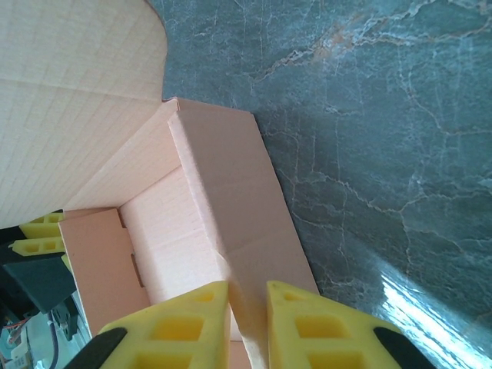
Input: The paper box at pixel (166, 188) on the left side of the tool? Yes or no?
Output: Yes
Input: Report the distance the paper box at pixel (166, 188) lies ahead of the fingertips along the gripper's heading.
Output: 8.5 centimetres
